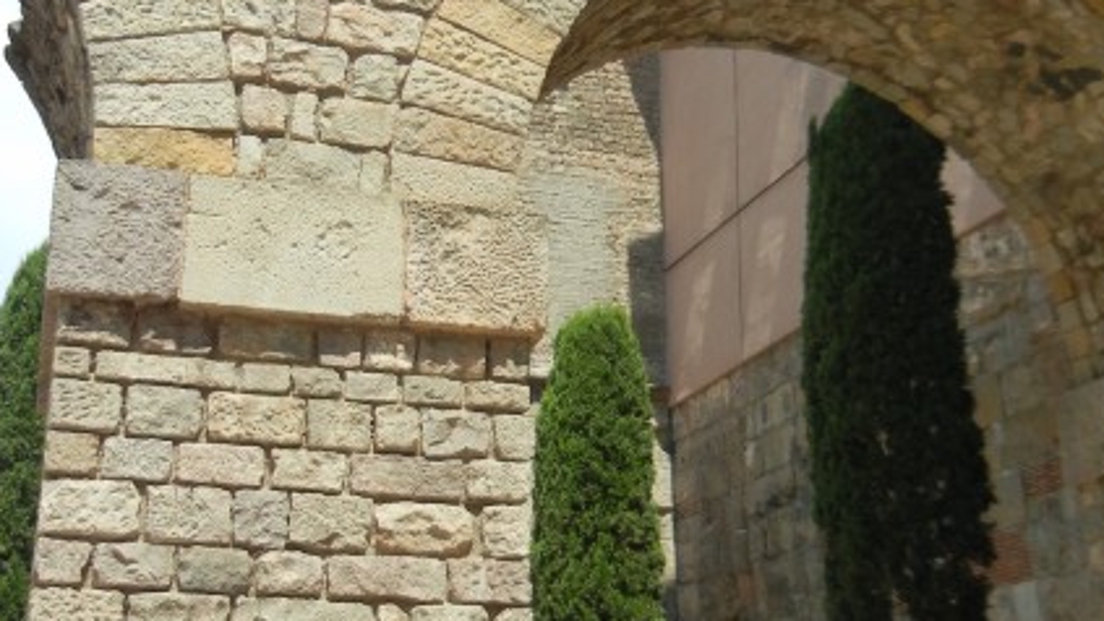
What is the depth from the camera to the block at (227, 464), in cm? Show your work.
Edge pixels: (178, 461), (266, 470)
Real size parallel to the image plane ~ 28.9 cm
Size in pixels = sqrt((266 - 178)**2 + (470 - 461)**2) = 88 px
Focal length ~ 1740 px
Depth = focal length * real size / size in pixels = 1740 * 28.9 / 88 = 571.4 cm
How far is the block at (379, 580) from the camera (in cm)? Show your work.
Edge pixels: (328, 577), (445, 582)
Real size parallel to the image plane ~ 38.4 cm
Size in pixels = sqrt((445 - 328)**2 + (582 - 577)**2) = 117 px
Depth = focal length * real size / size in pixels = 1740 * 38.4 / 117 = 571.1 cm
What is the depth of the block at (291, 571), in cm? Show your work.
Edge pixels: (253, 574), (322, 576)
Real size parallel to the image plane ~ 22.2 cm
Size in pixels = sqrt((322 - 253)**2 + (576 - 574)**2) = 69 px
Depth = focal length * real size / size in pixels = 1740 * 22.2 / 69 = 559.8 cm
